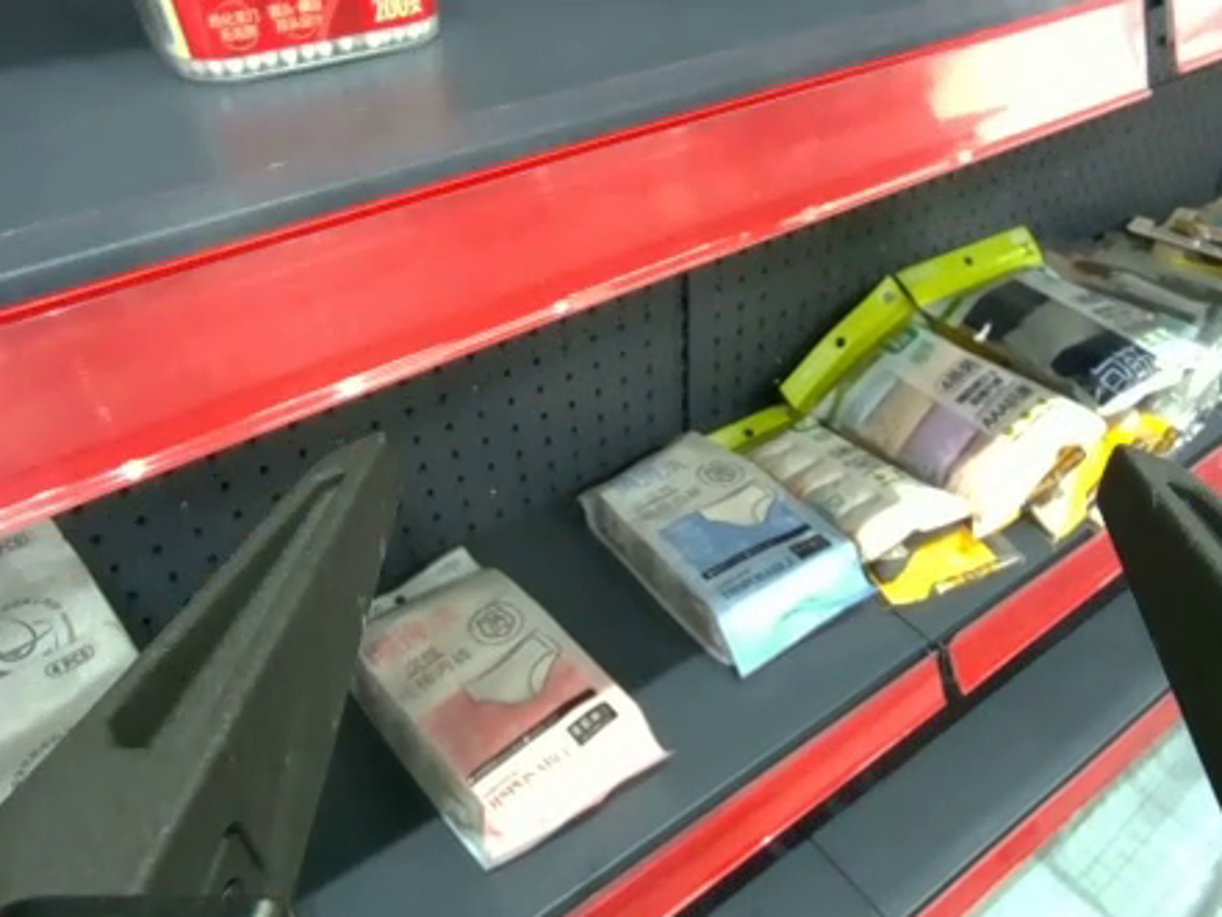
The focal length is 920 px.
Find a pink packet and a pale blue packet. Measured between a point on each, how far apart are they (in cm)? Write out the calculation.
Pink packet: at (494, 727), depth: about 56.6 cm
Pale blue packet: at (730, 555), depth: about 65.2 cm
Gap across the image: about 18.1 cm
Depth gap = 65.2 - 56.6 = 8.6 cm
Straight-line distance = sqrt(gap across the image^2 + depth gap^2) = sqrt(18.1^2 + 8.6^2) = 20.0 cm
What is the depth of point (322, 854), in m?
0.556
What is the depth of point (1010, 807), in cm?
98.9
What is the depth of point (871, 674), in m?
0.636
